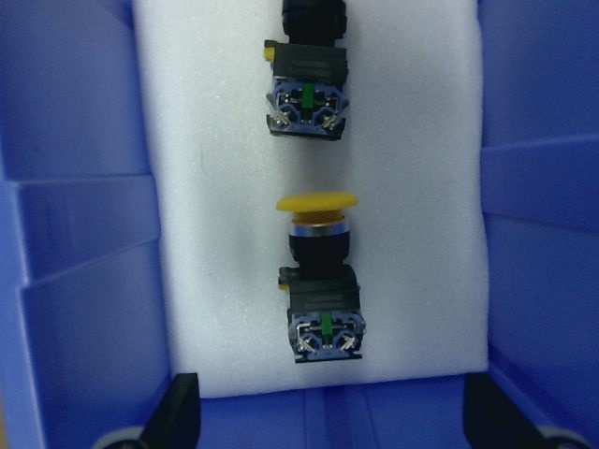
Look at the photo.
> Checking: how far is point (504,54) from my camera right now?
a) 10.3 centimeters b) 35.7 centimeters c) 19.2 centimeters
c
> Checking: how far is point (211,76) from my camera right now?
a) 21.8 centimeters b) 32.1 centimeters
a
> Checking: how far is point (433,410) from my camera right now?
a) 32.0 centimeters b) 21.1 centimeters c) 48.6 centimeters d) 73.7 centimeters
b
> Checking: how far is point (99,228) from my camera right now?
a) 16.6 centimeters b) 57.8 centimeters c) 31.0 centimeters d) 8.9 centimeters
a
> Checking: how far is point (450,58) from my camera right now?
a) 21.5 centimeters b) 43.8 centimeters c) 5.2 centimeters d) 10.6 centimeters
a
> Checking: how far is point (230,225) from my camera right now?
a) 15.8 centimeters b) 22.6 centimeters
b
